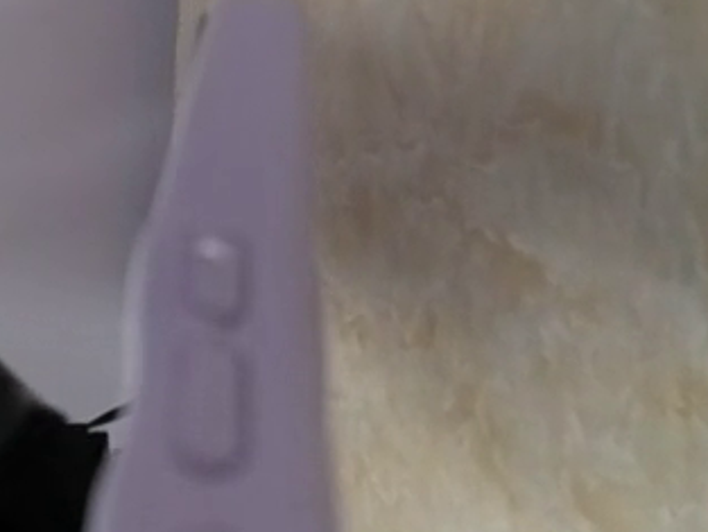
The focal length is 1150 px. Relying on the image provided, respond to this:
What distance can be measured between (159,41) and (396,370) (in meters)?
0.418

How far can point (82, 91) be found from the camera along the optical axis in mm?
788

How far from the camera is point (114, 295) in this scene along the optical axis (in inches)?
33.79

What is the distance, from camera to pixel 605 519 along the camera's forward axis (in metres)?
0.332

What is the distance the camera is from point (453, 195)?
1.342 feet

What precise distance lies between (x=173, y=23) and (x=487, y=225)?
1.530ft

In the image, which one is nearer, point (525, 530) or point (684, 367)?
point (684, 367)

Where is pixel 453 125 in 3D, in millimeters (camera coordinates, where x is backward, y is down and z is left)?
(-406, -49, -35)

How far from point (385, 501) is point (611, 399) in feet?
0.551

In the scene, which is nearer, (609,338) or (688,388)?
(688,388)

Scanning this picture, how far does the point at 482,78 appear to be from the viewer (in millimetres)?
387

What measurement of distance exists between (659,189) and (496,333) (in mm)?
99

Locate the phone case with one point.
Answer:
(220,408)

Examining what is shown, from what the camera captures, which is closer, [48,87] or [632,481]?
[632,481]

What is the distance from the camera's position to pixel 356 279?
49.2 cm

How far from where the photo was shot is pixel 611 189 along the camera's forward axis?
1.061ft

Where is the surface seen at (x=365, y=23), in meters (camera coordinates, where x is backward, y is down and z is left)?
(-0.472, -0.100, -0.005)

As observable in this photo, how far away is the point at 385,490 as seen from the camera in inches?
18.61
